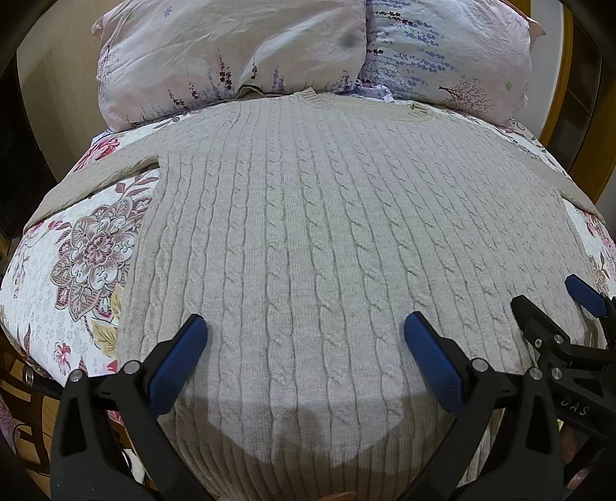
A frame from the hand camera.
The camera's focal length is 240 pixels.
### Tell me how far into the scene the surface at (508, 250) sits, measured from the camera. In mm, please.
100 mm.

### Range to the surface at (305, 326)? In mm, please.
82 mm.

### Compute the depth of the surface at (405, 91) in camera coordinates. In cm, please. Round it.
26 cm.

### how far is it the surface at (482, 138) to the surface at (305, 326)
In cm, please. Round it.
29 cm.

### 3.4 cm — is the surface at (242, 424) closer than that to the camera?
Nope.

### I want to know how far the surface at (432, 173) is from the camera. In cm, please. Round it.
14 cm.

